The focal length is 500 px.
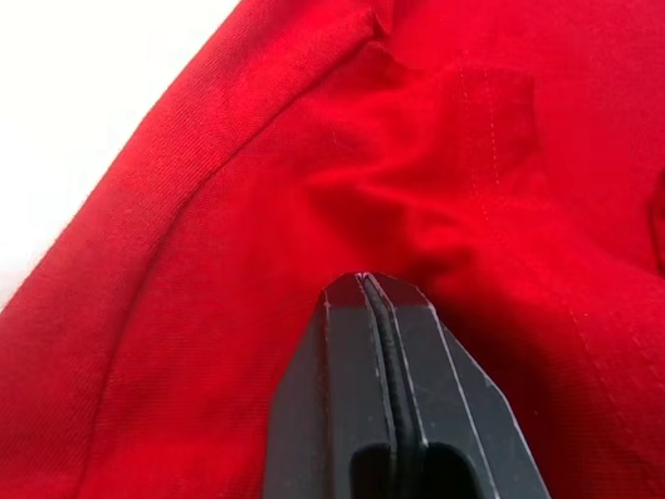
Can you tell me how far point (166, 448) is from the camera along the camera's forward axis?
77mm

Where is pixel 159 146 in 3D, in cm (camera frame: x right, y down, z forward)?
(-3.6, -2.2, 10.2)

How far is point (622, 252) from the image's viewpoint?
0.100m

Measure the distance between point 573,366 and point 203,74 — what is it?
9.5 cm

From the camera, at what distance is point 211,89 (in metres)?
0.110

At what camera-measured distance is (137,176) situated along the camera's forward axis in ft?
0.322

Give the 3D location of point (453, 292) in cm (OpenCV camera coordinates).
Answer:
(2.1, 0.7, 8.6)

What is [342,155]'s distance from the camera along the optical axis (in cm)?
10.9

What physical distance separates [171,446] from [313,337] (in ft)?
0.100

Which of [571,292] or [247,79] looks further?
[247,79]

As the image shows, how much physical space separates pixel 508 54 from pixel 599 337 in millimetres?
84

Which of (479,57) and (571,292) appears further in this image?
(479,57)

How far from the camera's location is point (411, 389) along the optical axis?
0.063 meters

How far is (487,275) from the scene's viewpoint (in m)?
0.083

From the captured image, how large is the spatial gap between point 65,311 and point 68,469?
0.084ft

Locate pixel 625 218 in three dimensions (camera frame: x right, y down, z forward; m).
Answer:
(0.061, -0.007, 0.105)

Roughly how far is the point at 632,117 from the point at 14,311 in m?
0.139

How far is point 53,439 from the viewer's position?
0.076 m

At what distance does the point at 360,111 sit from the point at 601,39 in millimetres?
71

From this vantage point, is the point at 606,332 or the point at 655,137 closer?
the point at 606,332

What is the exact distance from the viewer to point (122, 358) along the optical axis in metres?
0.085
